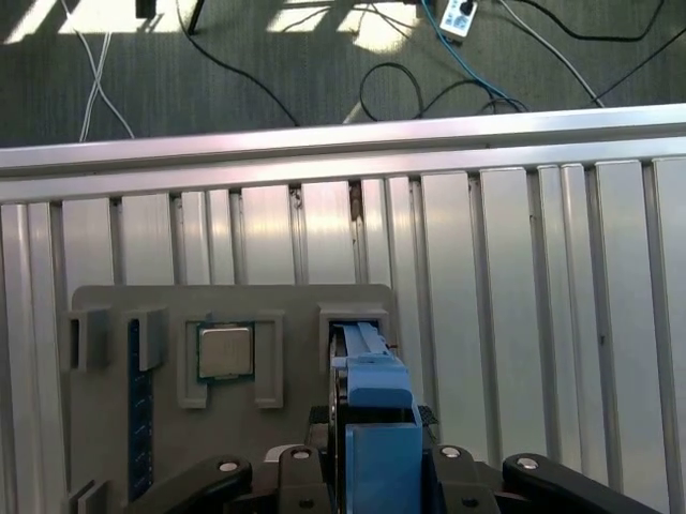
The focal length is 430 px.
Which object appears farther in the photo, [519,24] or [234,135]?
[519,24]

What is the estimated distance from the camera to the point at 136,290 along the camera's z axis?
10.71 inches

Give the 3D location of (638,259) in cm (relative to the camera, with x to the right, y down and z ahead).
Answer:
(20.3, -0.1, 28.6)

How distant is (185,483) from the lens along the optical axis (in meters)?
0.10

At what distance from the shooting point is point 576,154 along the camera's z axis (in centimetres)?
28.5

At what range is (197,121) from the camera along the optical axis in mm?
1128

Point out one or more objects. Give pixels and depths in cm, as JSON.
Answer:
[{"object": "tabletop", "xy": [515, 322], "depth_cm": 28.4}, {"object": "small silver chip", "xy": [226, 352], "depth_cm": 26.3}]

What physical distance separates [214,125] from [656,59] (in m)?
1.22

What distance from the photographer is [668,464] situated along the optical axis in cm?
28.4

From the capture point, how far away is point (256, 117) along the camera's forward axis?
1131mm

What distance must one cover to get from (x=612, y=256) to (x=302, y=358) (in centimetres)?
21.9

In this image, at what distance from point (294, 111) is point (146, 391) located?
99.5cm

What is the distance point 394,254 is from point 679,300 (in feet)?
0.65

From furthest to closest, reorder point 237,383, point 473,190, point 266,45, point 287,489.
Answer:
point 266,45
point 473,190
point 237,383
point 287,489

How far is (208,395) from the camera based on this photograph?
263mm

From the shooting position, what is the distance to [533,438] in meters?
0.28

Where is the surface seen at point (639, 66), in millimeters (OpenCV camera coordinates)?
(819, -534, 1151)

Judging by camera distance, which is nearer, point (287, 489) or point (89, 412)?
point (287, 489)
